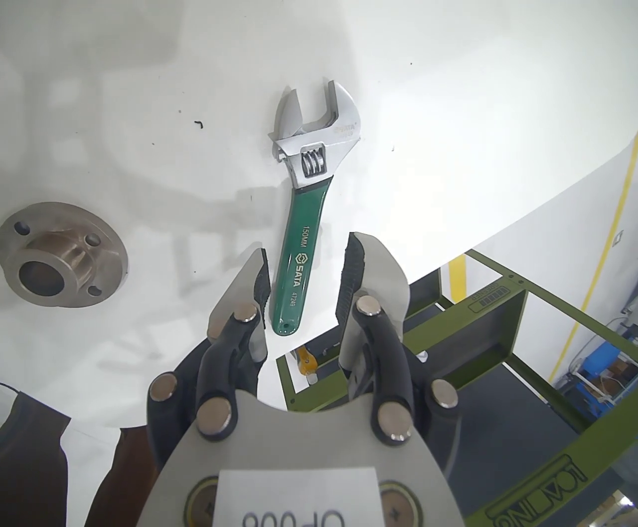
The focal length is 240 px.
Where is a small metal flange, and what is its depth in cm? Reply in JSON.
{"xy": [63, 257], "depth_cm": 10.2}
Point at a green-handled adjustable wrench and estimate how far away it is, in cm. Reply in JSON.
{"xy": [311, 150], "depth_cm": 12.4}
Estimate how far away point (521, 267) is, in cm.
143.0
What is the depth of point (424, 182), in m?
0.157
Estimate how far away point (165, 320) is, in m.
0.154
